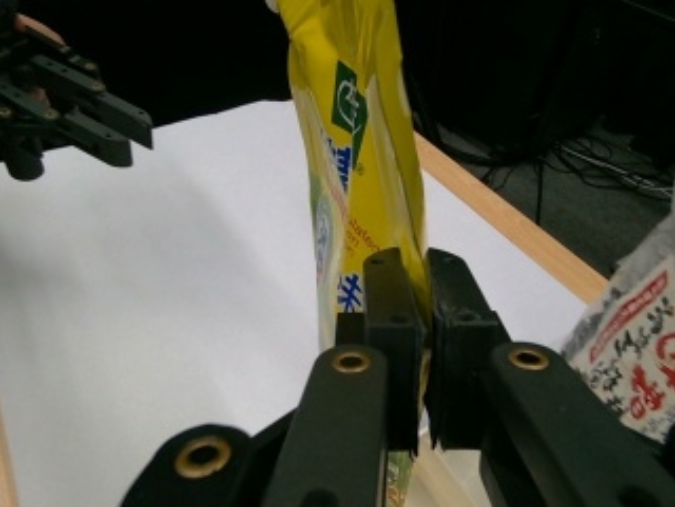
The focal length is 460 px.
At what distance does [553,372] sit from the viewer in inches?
2.53

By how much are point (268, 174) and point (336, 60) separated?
487 millimetres

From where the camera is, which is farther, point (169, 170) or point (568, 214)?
point (568, 214)

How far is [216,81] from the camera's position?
121.8cm

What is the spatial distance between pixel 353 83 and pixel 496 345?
0.069m

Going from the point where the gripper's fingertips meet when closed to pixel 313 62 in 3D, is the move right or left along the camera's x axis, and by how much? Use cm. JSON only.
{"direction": "left", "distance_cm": 2.3}

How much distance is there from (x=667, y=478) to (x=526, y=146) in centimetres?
190.7

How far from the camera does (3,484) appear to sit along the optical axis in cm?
33.8

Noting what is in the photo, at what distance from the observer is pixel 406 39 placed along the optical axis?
155.4 cm

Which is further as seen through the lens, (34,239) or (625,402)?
(34,239)

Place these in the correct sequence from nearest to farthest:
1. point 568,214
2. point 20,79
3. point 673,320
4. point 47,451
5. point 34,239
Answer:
point 673,320 → point 20,79 → point 47,451 → point 34,239 → point 568,214

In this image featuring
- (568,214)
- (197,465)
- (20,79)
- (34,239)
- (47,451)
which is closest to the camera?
(197,465)

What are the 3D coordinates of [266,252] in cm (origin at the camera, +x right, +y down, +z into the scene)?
(-7.5, -0.1, 50.0)

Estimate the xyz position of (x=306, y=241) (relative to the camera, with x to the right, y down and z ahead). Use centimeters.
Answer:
(-3.3, -1.3, 51.5)

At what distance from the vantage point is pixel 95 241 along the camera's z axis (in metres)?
0.497

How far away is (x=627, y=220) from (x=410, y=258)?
1.876 meters

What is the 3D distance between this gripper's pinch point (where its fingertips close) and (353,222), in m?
0.027

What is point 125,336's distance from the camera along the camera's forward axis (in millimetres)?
420

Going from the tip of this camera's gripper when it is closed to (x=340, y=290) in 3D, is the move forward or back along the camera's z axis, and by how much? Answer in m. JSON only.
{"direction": "forward", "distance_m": 0.045}

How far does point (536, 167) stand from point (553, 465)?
200.2 centimetres

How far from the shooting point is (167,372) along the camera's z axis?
1.309 feet

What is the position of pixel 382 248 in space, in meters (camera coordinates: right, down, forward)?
(0.012, -0.001, 0.121)

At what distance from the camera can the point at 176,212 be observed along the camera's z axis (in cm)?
53.5

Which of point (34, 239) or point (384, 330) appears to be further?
point (34, 239)

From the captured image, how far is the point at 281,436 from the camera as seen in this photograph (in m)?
0.064

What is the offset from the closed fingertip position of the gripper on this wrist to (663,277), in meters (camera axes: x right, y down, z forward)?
(0.155, 0.006, 0.118)

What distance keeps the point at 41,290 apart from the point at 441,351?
47.7cm
